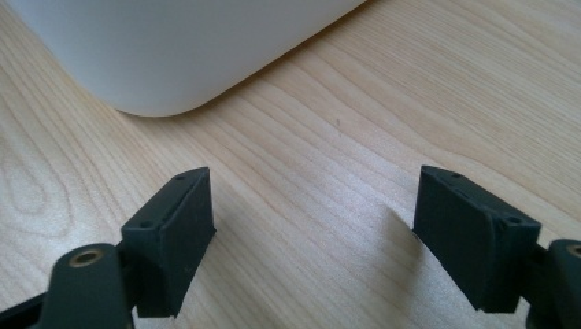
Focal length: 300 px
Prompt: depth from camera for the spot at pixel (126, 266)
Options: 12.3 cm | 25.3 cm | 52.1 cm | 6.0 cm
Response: 6.0 cm

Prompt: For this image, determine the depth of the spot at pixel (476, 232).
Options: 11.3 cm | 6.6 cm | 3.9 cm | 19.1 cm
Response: 6.6 cm

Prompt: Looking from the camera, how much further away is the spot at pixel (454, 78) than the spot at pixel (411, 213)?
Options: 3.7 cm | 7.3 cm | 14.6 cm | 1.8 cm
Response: 3.7 cm

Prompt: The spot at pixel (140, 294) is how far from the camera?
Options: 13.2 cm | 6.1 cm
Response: 6.1 cm

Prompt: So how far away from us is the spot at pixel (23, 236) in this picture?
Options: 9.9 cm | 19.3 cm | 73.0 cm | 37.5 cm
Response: 9.9 cm

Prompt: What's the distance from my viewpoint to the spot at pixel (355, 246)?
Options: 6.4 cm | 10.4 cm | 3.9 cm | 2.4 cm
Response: 10.4 cm

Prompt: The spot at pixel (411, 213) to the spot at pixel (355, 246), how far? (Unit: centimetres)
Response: 2.6 cm

